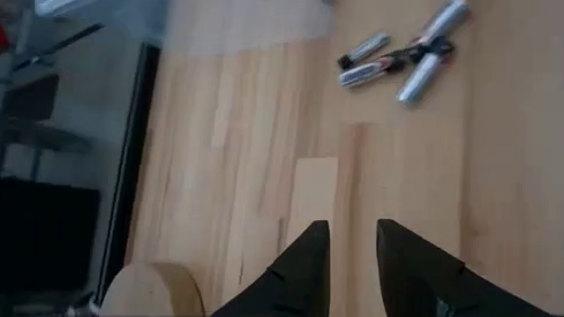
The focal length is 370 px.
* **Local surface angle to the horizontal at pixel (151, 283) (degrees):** 5
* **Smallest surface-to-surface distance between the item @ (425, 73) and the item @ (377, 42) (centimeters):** 4.1
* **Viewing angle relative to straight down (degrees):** 43
